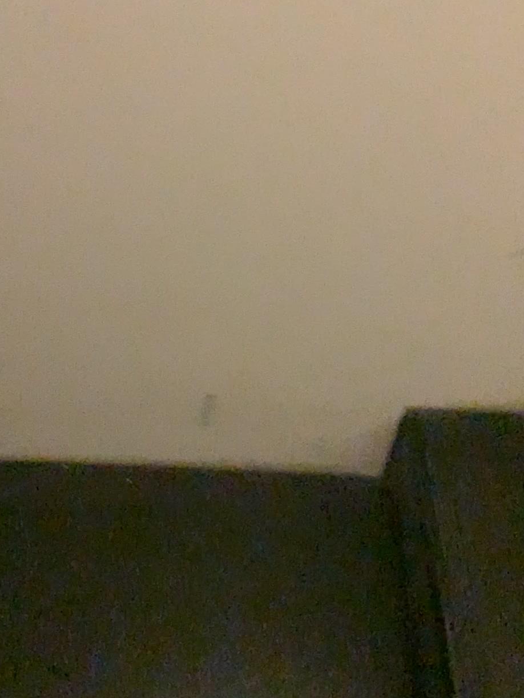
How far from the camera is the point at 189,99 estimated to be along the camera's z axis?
87 centimetres

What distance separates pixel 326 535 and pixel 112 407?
36cm

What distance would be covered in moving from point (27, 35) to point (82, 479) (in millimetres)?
720

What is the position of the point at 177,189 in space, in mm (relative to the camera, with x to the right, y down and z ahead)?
(-91, -171, 962)

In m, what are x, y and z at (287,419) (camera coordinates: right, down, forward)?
(0.04, 0.10, 1.30)

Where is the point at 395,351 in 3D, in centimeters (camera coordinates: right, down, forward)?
(17, 0, 119)

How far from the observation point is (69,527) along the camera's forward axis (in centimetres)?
130

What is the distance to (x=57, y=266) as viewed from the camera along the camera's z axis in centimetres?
105

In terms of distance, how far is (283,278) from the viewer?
1.07 meters

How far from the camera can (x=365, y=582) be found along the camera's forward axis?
1.29 metres

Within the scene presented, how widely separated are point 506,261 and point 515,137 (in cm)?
18

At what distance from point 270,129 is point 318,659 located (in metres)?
0.70

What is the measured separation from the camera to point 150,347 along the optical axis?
3.83 feet

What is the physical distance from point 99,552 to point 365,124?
0.71 metres

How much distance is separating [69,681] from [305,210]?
0.67 metres

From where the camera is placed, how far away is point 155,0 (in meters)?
0.79

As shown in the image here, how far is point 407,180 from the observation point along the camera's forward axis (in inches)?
37.7

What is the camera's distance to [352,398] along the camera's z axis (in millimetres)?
1263
